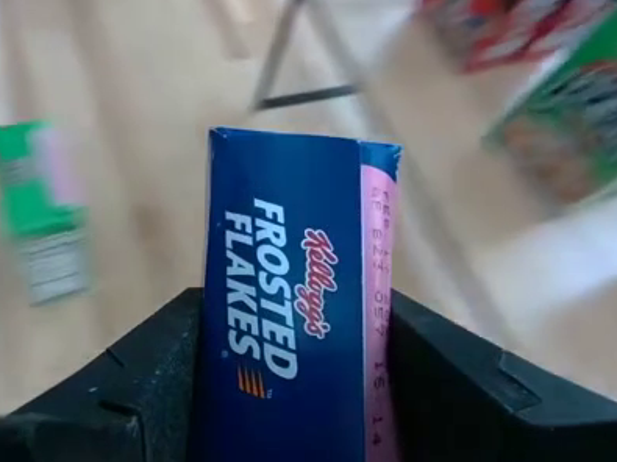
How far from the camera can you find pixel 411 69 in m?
0.37

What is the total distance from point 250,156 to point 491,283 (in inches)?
9.67

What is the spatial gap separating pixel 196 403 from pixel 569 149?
0.992ft

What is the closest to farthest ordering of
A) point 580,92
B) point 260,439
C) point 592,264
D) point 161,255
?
point 260,439, point 580,92, point 592,264, point 161,255

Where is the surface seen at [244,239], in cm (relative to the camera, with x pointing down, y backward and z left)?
(0.2, -9.1, 1.2)

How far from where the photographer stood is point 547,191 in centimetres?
34.2

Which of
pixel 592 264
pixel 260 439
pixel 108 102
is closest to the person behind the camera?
pixel 260 439

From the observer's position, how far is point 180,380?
0.251ft

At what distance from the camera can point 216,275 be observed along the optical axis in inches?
3.52

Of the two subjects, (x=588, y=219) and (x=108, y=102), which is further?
(x=108, y=102)

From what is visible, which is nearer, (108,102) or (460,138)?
(460,138)

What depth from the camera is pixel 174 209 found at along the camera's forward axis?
0.42 metres

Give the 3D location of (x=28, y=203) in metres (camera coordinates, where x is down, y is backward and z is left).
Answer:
(-0.015, -0.263, 0.153)

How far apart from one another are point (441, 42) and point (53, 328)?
35.7 cm

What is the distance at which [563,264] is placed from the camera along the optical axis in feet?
1.09

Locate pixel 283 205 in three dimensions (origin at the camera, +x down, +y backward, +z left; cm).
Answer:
(-0.5, -9.4, 0.5)

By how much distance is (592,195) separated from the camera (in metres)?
0.32

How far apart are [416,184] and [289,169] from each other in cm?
24.0

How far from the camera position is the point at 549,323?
308 mm

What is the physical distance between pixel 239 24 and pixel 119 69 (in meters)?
0.15

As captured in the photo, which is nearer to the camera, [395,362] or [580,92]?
[395,362]

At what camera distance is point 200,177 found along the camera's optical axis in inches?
17.56
